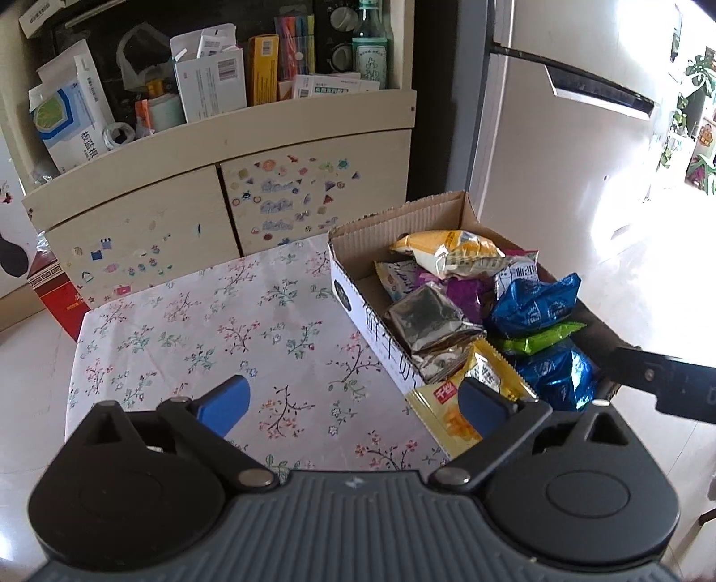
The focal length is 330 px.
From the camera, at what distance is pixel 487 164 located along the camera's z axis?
39.6 centimetres

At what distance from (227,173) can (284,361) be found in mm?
235

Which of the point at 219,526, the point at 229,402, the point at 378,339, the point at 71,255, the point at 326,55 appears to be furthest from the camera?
the point at 326,55

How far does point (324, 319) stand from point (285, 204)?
0.172m

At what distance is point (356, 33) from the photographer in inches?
13.64

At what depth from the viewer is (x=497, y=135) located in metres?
0.359

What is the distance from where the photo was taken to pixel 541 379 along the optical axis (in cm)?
23.2

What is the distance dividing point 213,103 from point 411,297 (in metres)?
0.306

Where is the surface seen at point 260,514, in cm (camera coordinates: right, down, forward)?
(-1.6, 3.8, 4.8)

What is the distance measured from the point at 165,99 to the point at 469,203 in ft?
1.304

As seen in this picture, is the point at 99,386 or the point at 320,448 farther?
the point at 99,386

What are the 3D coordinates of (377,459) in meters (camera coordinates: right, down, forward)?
(0.020, 0.135, 0.259)

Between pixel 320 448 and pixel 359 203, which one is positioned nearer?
pixel 320 448

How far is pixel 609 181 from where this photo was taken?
1.700 ft

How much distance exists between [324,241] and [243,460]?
0.427 m

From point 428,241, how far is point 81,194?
41.5 cm

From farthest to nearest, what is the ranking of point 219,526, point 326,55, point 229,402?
point 326,55 → point 229,402 → point 219,526

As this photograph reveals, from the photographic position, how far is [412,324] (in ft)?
0.934

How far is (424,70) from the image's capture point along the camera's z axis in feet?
1.434

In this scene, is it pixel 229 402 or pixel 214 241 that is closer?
pixel 229 402

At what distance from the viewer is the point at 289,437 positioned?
0.903 ft

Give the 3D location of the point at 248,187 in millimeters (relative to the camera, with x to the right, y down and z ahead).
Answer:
(-133, -142, 391)

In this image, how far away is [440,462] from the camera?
0.254 meters
